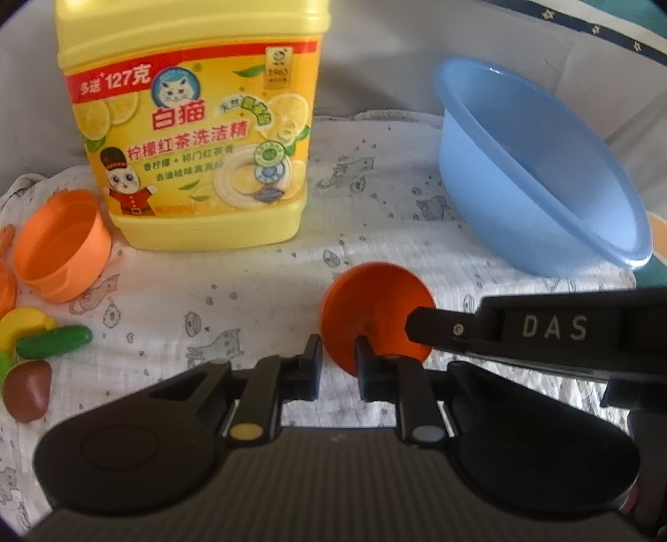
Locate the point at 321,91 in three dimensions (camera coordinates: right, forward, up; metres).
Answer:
(-0.015, 0.274, 0.175)

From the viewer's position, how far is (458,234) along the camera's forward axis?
0.256 m

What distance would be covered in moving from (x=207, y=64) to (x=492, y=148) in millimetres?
170

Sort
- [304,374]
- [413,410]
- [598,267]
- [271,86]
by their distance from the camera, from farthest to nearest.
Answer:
[598,267] > [271,86] > [304,374] > [413,410]

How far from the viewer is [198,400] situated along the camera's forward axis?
0.069 m

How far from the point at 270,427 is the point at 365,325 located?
109 mm

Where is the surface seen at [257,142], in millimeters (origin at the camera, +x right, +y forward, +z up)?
(-42, 153, 66)

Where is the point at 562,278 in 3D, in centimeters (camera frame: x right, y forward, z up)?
(22.1, 24.4, -1.1)

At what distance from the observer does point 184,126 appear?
0.434 feet

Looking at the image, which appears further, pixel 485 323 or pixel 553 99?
pixel 553 99

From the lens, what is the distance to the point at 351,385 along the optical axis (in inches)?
6.81

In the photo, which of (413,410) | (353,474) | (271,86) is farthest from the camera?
(271,86)

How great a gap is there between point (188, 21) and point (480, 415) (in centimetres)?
17.5

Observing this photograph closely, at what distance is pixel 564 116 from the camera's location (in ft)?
0.907

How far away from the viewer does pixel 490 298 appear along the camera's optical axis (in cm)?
8.9

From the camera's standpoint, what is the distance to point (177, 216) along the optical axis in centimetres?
17.8

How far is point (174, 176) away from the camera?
0.154 metres

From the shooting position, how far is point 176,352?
16.7 centimetres

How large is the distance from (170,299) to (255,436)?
159mm

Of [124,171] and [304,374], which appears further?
[124,171]

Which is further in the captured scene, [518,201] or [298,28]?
[518,201]

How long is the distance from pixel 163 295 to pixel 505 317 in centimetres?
19.8

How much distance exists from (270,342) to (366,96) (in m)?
0.256
